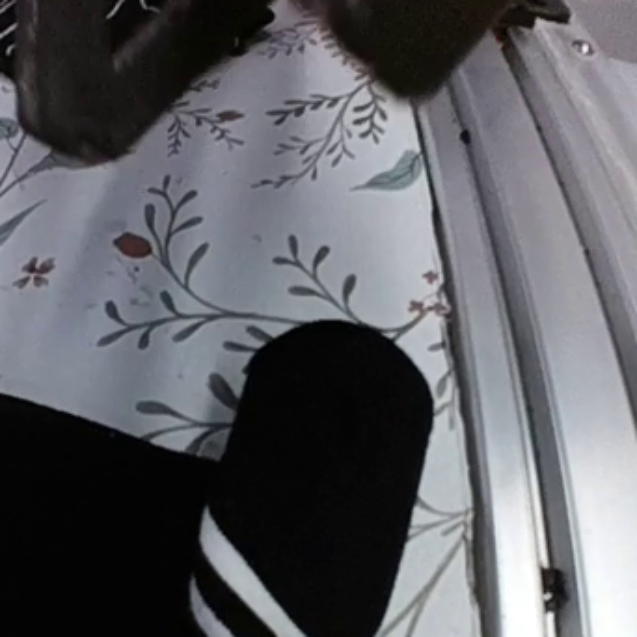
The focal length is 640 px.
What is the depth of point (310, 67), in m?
0.198
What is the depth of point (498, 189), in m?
0.167
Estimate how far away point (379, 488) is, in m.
0.096
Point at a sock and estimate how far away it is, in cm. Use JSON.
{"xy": [313, 492], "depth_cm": 9.3}
